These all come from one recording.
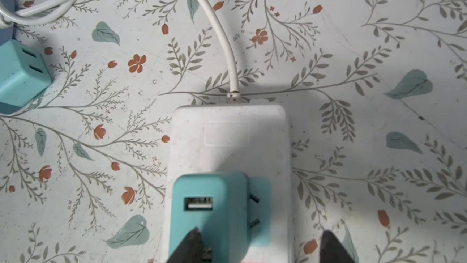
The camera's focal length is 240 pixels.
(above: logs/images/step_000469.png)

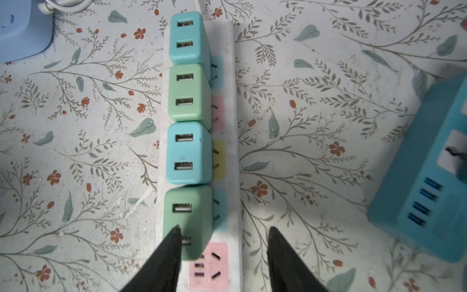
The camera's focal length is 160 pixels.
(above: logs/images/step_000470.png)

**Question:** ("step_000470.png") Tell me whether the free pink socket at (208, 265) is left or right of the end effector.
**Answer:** Left

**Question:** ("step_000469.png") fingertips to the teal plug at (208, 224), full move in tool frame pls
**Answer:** 0.020 metres to the left, 0.004 metres up, 0.006 metres forward

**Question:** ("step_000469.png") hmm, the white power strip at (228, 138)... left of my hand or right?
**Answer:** Left

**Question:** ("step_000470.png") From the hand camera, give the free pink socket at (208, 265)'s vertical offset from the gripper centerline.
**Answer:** 0.062 metres down

